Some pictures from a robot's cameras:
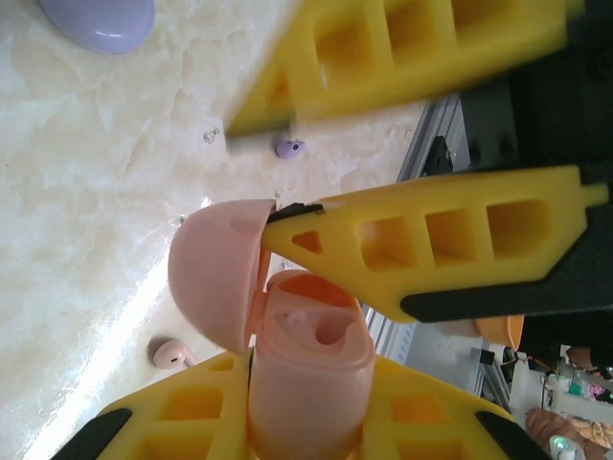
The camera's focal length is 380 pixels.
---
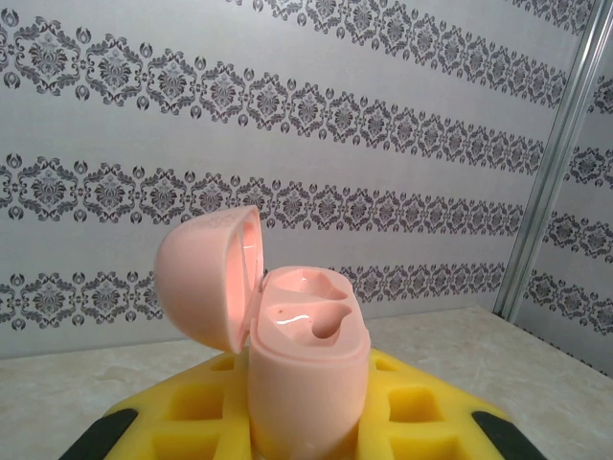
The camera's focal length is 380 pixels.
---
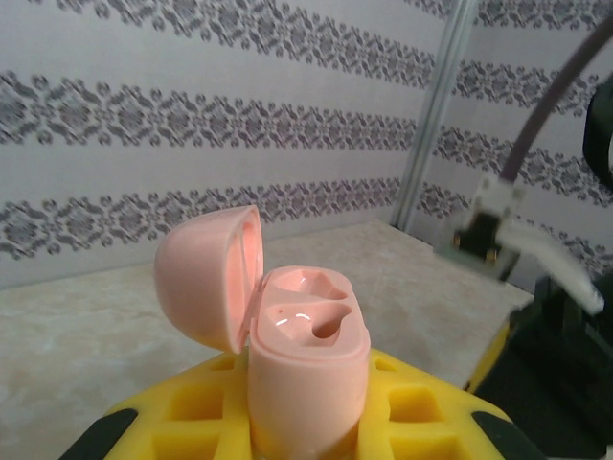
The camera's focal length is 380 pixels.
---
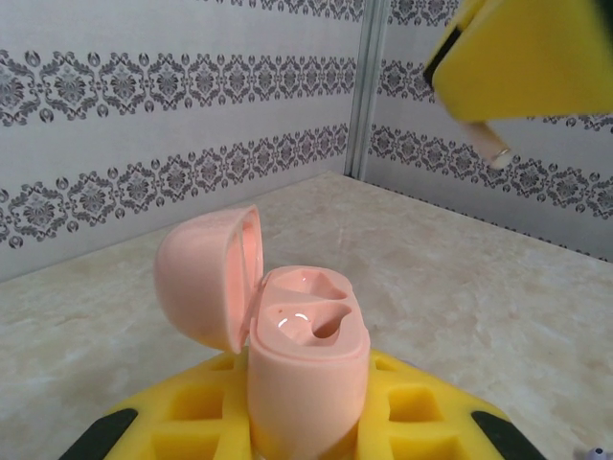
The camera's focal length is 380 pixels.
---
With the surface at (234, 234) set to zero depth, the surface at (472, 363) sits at 11.5 in.
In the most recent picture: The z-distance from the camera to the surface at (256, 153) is 25.9 in.
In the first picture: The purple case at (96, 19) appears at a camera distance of 6.3 in.
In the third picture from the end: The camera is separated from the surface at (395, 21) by 21.1 in.
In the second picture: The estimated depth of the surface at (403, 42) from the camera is 21.8 in.
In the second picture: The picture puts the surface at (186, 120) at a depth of 17.7 in.
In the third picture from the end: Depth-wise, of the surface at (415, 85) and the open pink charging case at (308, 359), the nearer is the open pink charging case at (308, 359).
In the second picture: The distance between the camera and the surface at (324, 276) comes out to 3.6 in.
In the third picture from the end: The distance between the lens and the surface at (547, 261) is 31.3 in.
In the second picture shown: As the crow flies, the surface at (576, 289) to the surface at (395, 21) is 24.6 in.
